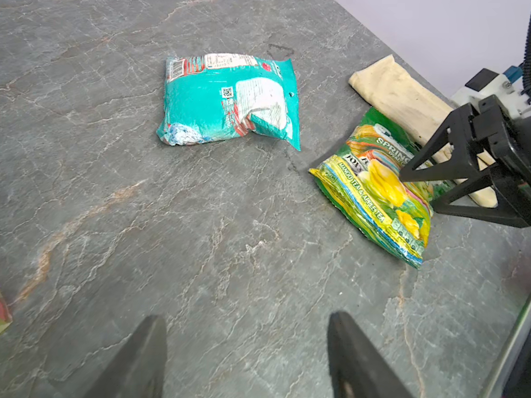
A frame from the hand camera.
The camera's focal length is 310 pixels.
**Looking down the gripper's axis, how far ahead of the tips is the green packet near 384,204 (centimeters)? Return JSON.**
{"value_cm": 19.7}

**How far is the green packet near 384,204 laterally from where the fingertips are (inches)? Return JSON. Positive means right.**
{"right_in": 5.8}

